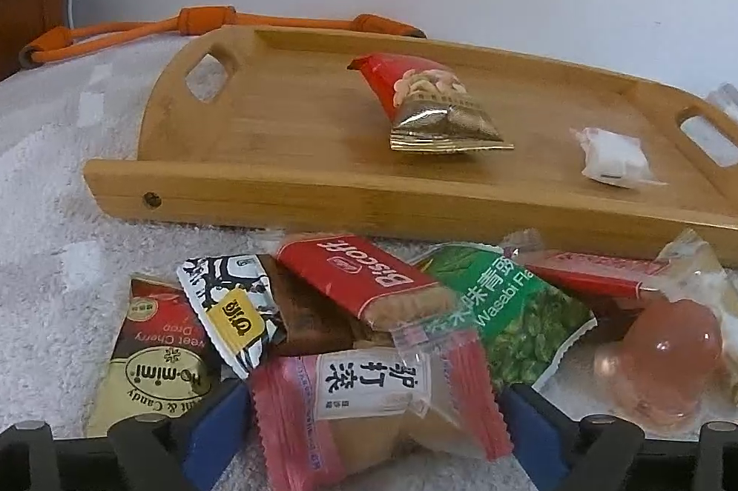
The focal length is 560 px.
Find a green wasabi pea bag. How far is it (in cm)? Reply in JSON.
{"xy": [503, 310], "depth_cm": 17.5}
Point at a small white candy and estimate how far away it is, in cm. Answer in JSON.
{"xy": [611, 155], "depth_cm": 27.4}
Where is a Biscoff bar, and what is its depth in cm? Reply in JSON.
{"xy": [366, 281], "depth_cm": 17.2}
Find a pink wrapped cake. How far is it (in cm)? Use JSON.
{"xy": [377, 414], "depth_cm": 14.1}
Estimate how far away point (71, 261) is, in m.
0.204
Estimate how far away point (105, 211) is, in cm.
21.8
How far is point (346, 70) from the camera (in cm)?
38.1
